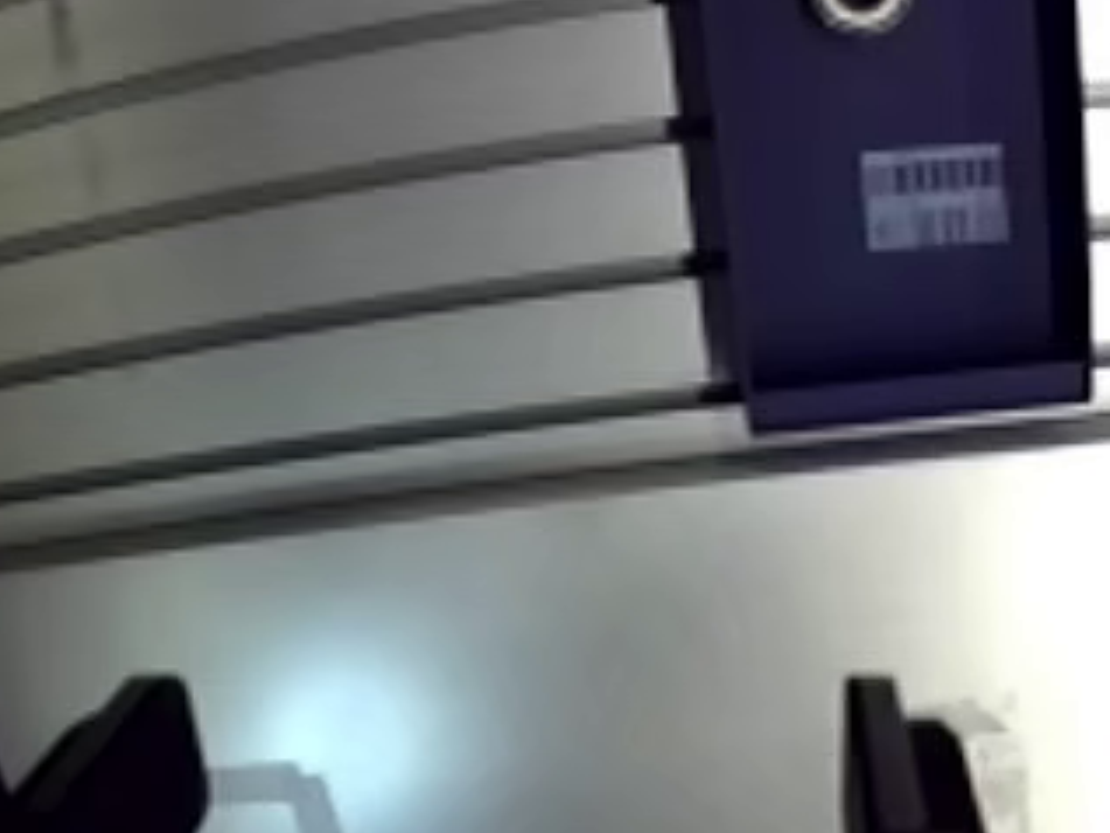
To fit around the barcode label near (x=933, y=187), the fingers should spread 2 inches.
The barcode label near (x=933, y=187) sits 18 inches from the camera.
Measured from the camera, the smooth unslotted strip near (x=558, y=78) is 18 inches away.
